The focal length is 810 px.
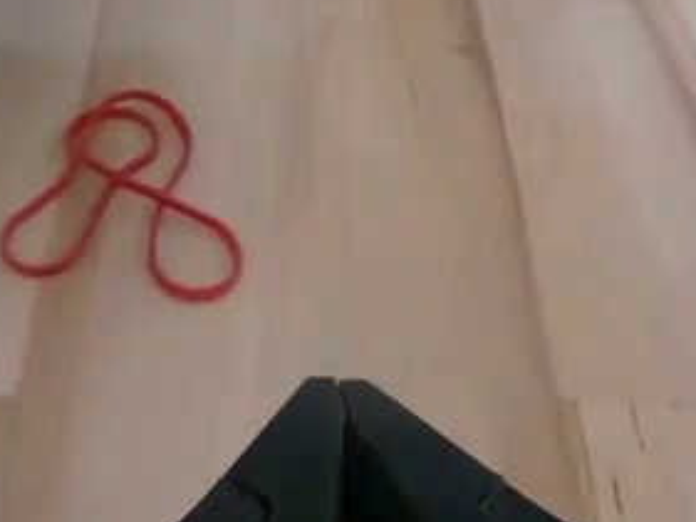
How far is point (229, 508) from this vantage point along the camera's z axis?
68 millimetres

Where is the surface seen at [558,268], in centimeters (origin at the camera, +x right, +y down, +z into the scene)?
(6.2, 0.2, 24.6)

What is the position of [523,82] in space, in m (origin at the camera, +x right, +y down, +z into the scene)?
(0.062, -0.064, 0.296)

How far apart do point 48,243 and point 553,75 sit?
0.629ft

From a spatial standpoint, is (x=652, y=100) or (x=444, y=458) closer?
(x=444, y=458)

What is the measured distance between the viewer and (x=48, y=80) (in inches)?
9.52

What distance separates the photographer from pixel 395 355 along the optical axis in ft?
0.703

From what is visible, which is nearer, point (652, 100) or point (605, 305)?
point (605, 305)

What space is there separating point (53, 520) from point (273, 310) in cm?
7.6

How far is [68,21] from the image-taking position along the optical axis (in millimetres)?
260

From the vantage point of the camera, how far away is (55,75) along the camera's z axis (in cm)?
24.4

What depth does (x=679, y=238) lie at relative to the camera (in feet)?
0.874

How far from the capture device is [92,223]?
0.213 m

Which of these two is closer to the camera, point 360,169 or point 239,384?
point 239,384

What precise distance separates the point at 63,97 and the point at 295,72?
0.252ft

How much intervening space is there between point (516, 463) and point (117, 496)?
98 mm

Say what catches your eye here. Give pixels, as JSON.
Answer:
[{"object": "red rubber band", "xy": [157, 196]}]

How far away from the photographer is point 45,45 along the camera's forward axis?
0.821 feet
